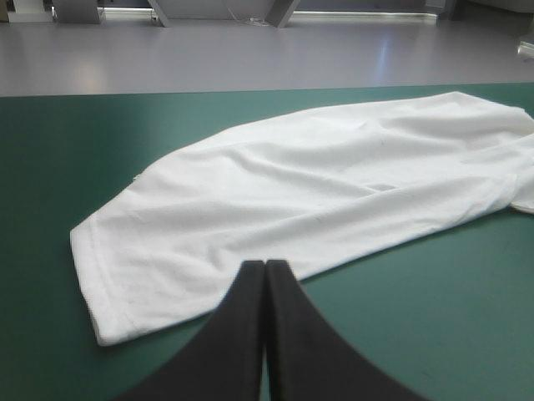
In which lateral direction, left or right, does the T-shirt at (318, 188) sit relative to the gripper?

Right.

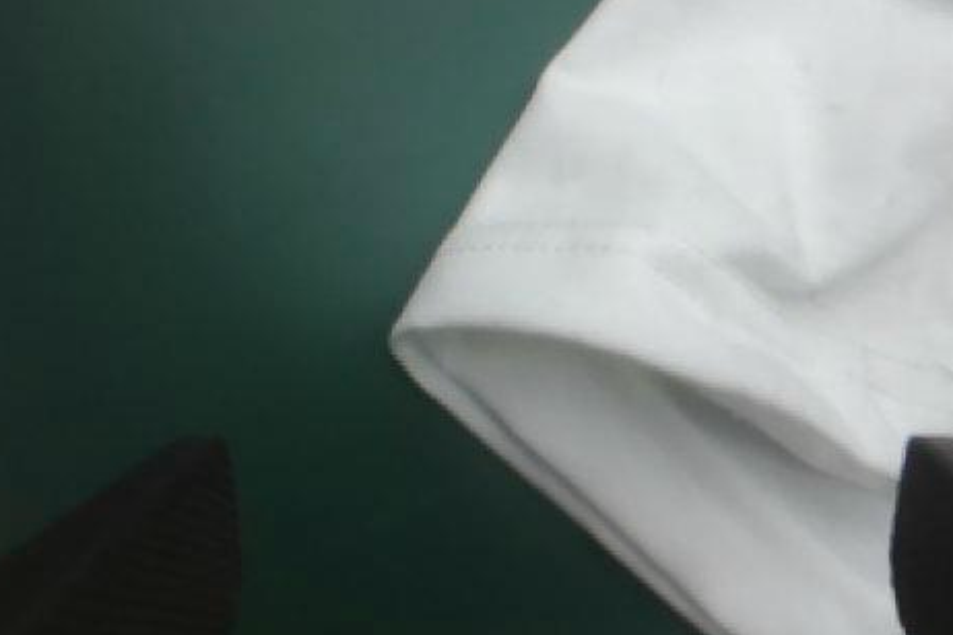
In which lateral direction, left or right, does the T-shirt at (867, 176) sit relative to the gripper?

Right.

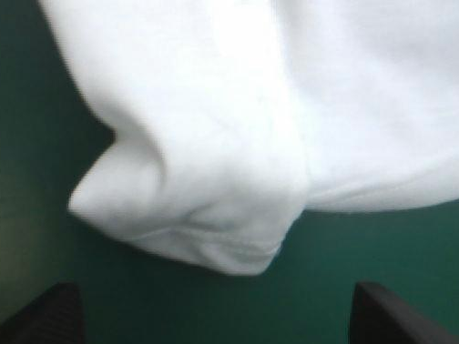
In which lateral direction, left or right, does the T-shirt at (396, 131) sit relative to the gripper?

Right.

